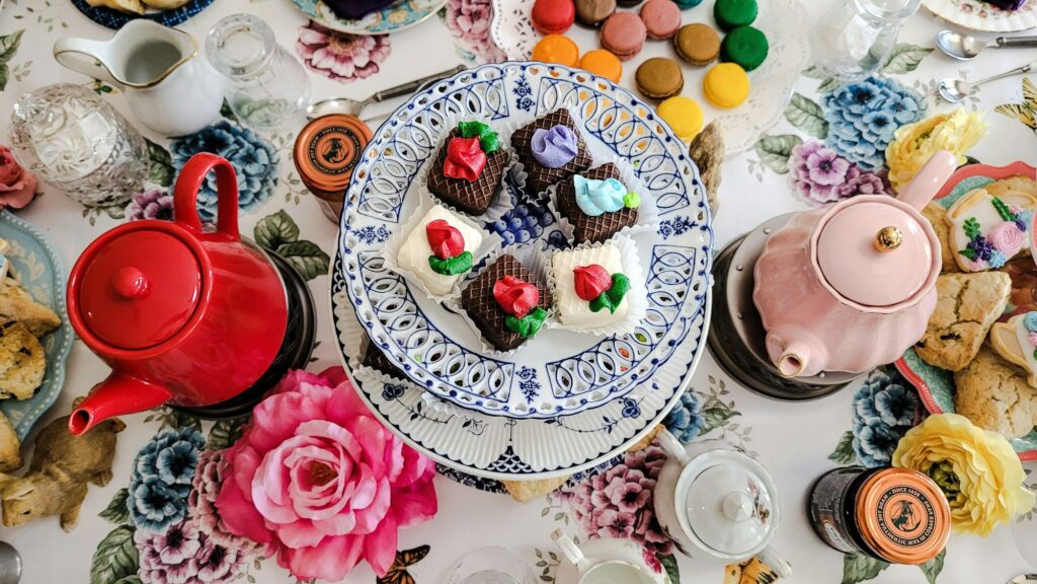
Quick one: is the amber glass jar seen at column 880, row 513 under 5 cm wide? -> nope
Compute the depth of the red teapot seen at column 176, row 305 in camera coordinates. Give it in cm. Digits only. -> 50.4
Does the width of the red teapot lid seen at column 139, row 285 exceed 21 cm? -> nope
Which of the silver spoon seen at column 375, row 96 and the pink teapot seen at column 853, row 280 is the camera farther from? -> silver spoon
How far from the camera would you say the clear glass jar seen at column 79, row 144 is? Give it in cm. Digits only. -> 64.0
